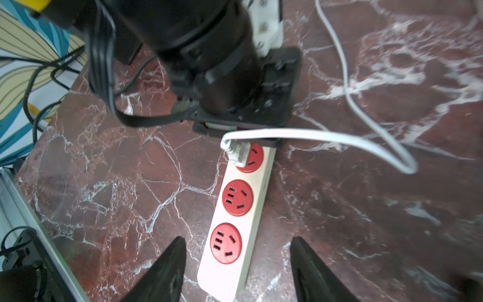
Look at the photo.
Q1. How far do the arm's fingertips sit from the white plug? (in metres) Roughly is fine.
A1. 0.09 meters

